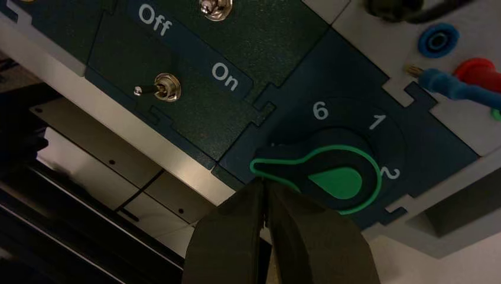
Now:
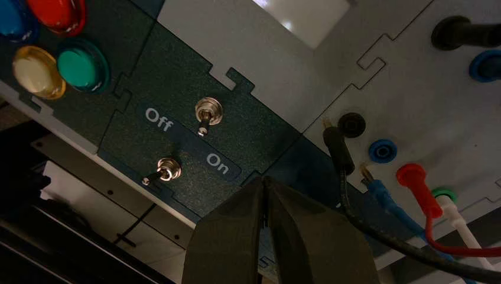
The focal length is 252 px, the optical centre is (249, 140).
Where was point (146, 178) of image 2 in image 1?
[138, 87]
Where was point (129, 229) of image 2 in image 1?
[129, 200]
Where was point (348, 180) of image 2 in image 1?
[387, 89]
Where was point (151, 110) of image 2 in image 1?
[145, 8]
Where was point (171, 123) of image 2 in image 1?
[170, 23]
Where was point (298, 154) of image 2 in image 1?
[324, 55]
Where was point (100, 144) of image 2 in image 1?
[88, 60]
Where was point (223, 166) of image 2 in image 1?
[232, 79]
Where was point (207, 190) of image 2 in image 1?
[212, 114]
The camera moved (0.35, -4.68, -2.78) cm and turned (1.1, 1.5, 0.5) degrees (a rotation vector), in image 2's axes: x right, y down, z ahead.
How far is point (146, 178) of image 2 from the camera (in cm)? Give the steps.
Same point in image 1: (138, 87)
Lens distortion: small
With the camera's turn undone = (138, 87) rotated by (-1.1, -1.5, -0.5) degrees = (130, 92)
Parallax in y = 92 - 178 = -86 px
Pixels from centre = 92 - 140 = -48 px
Depth = (focal length * move down - pixels from centre * move ahead) / parallax = (252 * (-4.68) - (-48) * (-2.78)) / (-86) = (-1179.36 - 133.44) / (-86) = -1312.8 / (-86) = 15.3 cm
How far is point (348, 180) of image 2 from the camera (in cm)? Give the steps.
Same point in image 1: (387, 89)
Lens distortion: small
With the camera's turn undone = (387, 89) rotated by (-1.1, -1.5, -0.5) degrees = (378, 94)
Parallax in y = 94 - 180 = -86 px
Pixels from centre = 94 - 140 = -46 px
Depth = (focal length * move down - pixels from centre * move ahead) / parallax = (252 * (-4.68) - (-46) * (-2.78)) / (-86) = (-1179.36 - 127.88) / (-86) = -1307.24 / (-86) = 15.2 cm
